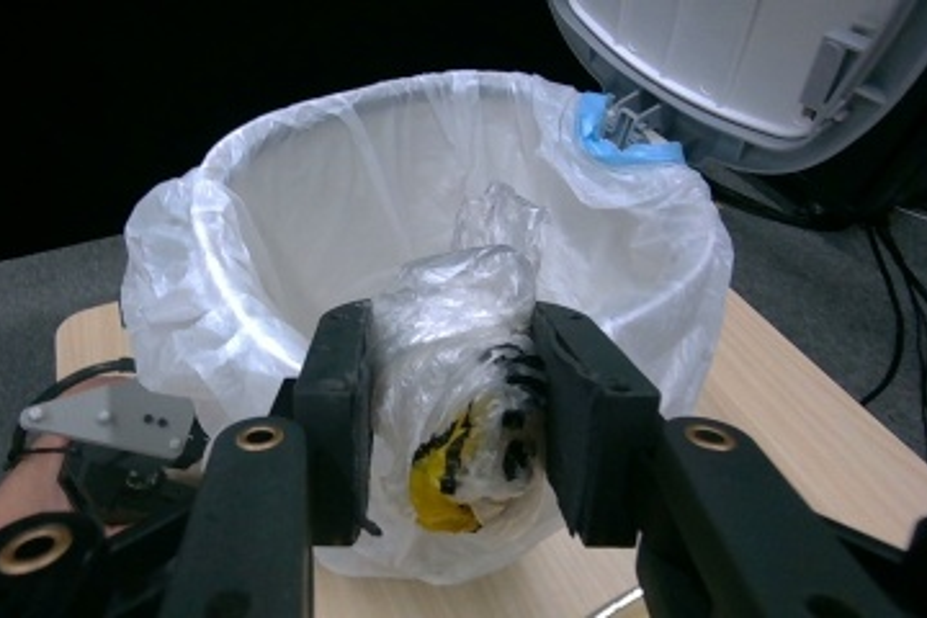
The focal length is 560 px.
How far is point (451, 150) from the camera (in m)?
0.330
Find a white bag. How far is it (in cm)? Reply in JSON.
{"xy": [274, 238], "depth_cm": 31.1}
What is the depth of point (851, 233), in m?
1.541
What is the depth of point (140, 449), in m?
0.268
